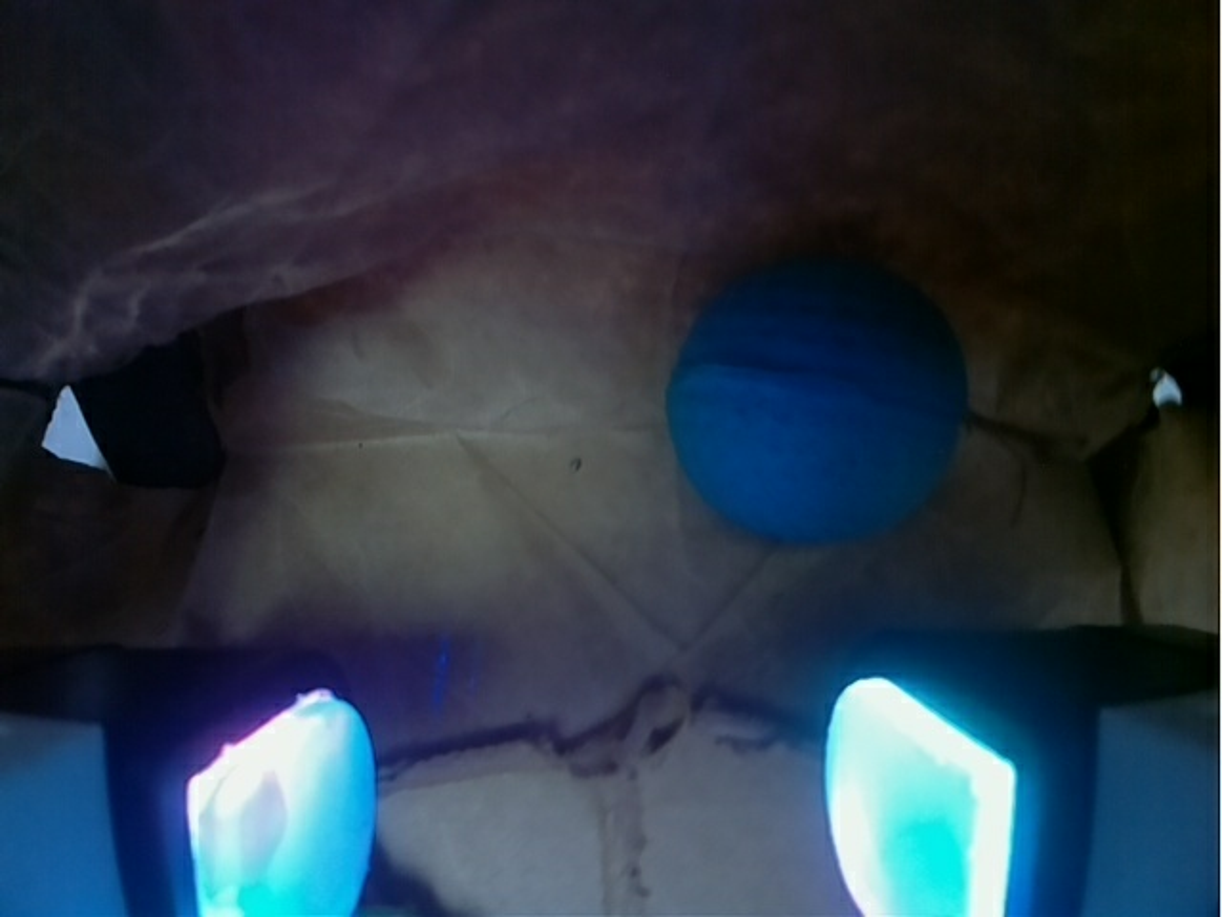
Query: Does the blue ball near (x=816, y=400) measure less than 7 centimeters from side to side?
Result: yes
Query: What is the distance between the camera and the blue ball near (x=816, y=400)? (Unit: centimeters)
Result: 8
